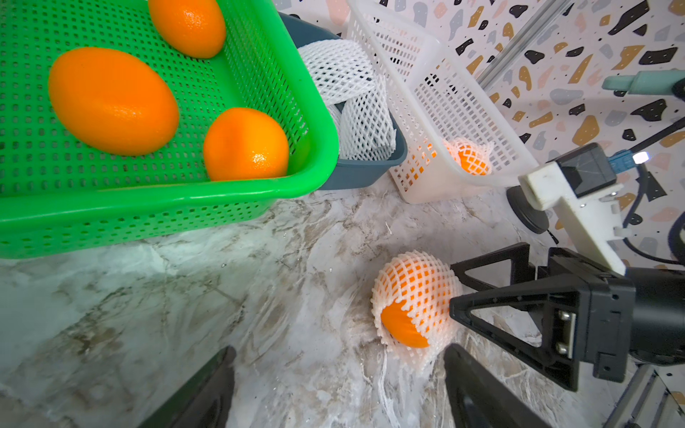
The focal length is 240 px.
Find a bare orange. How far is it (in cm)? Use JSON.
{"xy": [246, 152], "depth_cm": 18.4}
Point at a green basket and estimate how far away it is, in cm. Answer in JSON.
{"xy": [53, 219], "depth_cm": 9.5}
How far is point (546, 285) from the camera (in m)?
0.158
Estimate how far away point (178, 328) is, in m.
0.171
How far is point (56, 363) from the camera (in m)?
0.138
